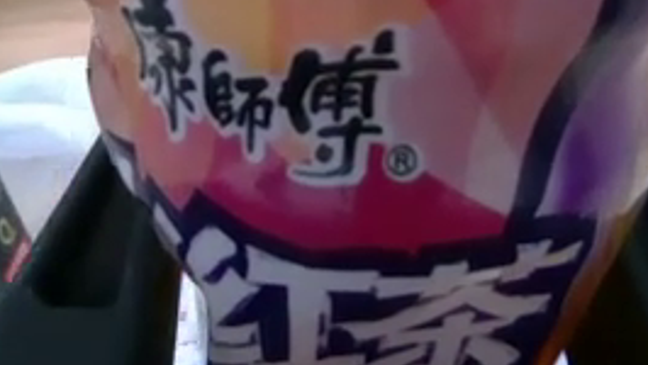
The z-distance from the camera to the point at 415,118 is 0.064 meters.
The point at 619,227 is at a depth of 0.080 meters.
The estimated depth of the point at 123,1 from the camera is 0.064 meters.
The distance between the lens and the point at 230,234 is 0.073 meters.
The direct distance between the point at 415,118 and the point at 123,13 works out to 0.025 meters.
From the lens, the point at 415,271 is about 0.074 meters away.
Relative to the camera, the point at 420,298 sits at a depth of 0.076 meters.
